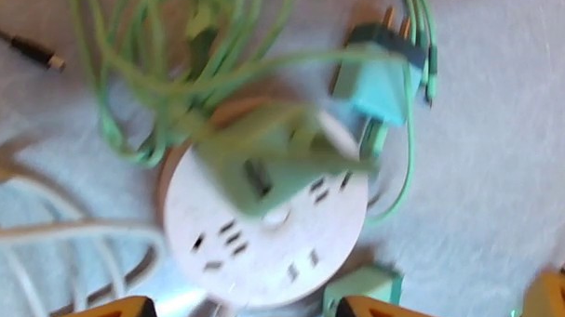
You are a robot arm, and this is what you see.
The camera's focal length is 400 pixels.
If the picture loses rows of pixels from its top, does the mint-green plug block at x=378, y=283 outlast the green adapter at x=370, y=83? Yes
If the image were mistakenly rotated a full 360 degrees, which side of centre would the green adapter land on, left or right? Right
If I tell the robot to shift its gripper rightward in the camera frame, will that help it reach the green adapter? Yes
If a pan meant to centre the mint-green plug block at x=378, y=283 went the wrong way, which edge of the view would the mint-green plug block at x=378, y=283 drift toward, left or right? Right
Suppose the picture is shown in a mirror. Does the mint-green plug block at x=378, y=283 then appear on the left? Yes
